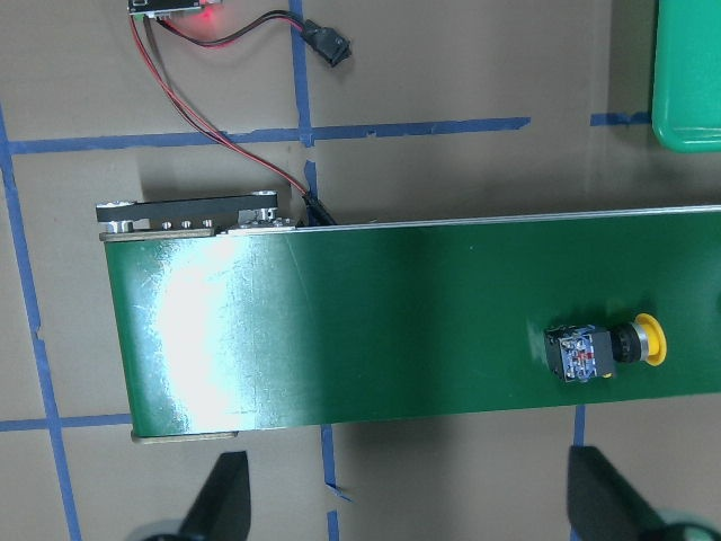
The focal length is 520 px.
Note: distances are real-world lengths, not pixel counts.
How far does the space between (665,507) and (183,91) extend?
1.949 ft

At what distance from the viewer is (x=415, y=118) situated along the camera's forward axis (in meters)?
0.426

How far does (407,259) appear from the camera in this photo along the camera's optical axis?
376mm

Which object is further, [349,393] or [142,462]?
[142,462]

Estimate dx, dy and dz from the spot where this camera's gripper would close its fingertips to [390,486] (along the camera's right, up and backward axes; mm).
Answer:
(13, -146, -338)

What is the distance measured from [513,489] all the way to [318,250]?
1.044 feet

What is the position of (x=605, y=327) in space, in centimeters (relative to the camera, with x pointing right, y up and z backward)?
(18.1, -4.1, -39.2)

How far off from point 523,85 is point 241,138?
233mm

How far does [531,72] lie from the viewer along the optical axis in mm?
424

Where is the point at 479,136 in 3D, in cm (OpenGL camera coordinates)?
(9.6, 11.2, -43.3)

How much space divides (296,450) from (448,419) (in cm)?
14.4

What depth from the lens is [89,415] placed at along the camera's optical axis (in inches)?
18.28

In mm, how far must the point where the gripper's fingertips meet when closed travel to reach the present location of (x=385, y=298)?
224

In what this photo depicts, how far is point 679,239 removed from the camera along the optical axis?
0.387m

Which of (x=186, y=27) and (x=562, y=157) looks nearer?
(x=186, y=27)

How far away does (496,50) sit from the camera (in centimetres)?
41.9

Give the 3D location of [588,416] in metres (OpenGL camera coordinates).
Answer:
(0.213, -0.136, -0.494)

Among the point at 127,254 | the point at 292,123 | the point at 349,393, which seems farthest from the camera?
the point at 292,123

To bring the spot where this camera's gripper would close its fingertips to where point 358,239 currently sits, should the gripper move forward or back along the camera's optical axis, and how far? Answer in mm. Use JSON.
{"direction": "forward", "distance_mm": 210}

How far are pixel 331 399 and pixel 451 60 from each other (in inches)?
11.14

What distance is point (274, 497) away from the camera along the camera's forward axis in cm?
49.3

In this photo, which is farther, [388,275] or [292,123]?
[292,123]

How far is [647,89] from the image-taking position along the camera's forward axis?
43.3 centimetres

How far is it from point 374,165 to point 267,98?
10.0 centimetres

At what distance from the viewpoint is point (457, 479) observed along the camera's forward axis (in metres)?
0.501

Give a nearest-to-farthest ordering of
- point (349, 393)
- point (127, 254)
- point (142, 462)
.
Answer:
point (127, 254) → point (349, 393) → point (142, 462)

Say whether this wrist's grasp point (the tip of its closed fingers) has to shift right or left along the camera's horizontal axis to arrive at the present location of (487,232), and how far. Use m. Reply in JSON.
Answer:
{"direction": "right", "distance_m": 0.076}
